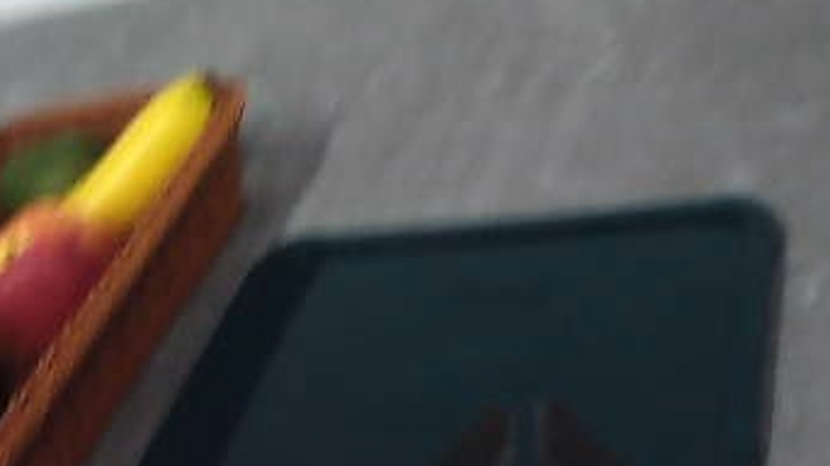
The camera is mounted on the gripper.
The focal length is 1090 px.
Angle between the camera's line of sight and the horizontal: 36 degrees
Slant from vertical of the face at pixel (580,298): 90 degrees
